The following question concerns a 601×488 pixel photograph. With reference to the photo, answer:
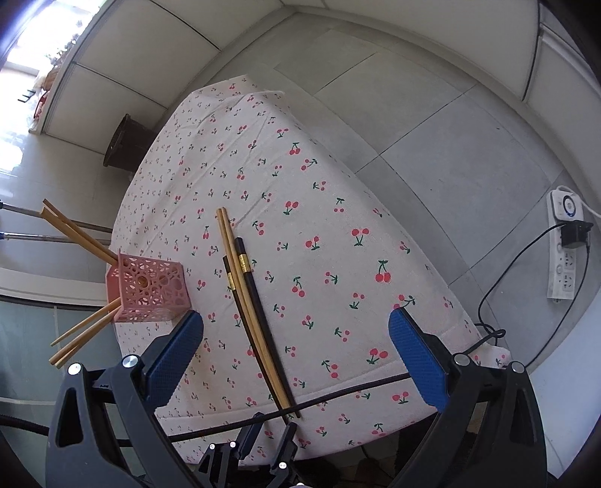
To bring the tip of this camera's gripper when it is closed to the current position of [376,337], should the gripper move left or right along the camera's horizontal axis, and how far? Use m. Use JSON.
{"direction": "right", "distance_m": 0.063}

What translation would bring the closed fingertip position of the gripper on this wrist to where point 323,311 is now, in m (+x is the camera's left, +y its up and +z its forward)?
(-0.022, -0.018, 0.064)

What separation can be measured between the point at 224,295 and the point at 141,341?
0.285 m

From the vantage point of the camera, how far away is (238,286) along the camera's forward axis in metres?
0.237

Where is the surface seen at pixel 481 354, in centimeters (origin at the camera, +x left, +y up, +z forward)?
(-14.7, -8.4, 12.5)

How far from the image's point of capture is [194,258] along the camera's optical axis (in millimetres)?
291

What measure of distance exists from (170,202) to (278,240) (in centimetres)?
23.8

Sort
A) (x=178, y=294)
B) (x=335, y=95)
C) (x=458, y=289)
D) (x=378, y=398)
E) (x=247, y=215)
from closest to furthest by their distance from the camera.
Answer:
(x=378, y=398)
(x=247, y=215)
(x=178, y=294)
(x=458, y=289)
(x=335, y=95)

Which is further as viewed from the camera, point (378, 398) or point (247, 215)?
point (247, 215)

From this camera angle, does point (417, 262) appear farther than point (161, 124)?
No

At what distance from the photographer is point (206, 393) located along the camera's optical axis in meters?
0.252

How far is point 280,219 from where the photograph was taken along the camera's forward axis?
23.0 cm

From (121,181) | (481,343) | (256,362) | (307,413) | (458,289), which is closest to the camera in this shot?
(481,343)

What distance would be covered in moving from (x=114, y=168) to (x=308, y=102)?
41.56 inches

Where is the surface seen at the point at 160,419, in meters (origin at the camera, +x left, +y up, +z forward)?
(0.277, -0.351, 0.312)

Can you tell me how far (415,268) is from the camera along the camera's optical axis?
6.39 inches

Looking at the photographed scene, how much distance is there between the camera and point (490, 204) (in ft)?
1.070

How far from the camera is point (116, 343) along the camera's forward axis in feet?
1.511

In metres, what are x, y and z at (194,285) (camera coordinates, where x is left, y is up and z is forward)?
(0.134, -0.049, 0.282)

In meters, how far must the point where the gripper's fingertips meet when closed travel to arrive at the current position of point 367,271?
0.077

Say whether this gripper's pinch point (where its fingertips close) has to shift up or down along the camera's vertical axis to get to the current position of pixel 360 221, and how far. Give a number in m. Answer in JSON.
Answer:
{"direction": "up", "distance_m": 0.059}

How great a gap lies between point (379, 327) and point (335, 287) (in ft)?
0.165

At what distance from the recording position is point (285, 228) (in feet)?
0.739

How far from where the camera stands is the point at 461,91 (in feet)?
1.177

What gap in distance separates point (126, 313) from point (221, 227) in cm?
16.0

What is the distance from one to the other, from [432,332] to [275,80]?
861 mm

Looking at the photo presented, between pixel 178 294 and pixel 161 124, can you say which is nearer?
pixel 178 294
